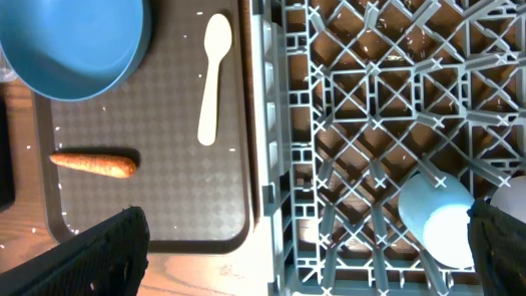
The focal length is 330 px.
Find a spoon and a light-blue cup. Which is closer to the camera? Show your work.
Spoon: pixel (218, 28), depth ~ 39.4 cm
Light-blue cup: pixel (432, 207), depth ~ 28.6 cm
Comparison: 28.6 < 39.4
Closer: light-blue cup
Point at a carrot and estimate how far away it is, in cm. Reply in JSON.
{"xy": [111, 166], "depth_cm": 41.3}
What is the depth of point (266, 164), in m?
0.303
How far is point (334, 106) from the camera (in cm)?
37.6
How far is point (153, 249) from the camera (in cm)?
43.2
